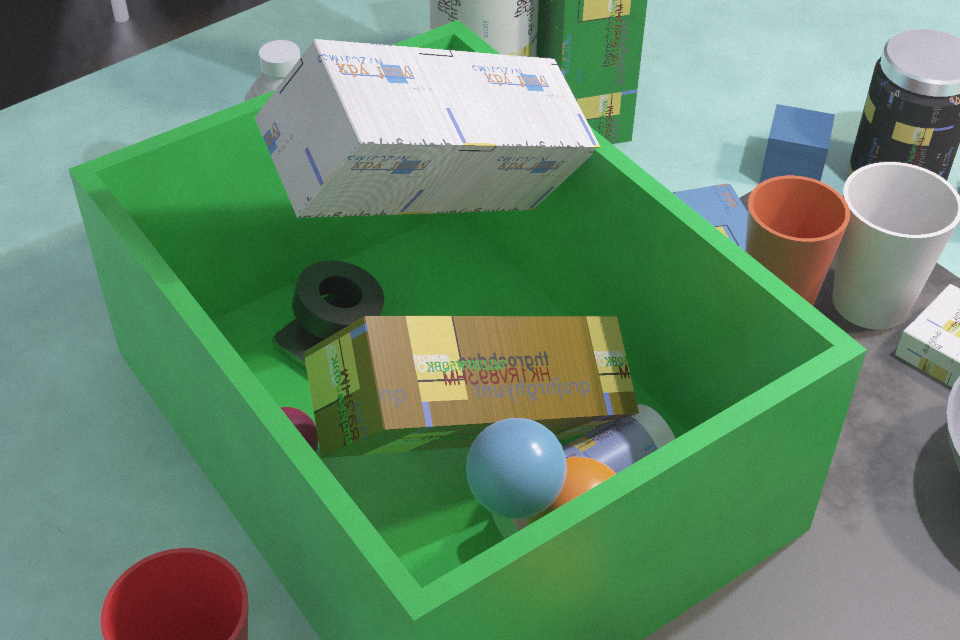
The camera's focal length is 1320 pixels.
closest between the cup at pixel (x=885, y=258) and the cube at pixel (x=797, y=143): the cup
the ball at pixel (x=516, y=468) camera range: 28.2 inches
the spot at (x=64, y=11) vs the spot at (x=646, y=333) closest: the spot at (x=646, y=333)
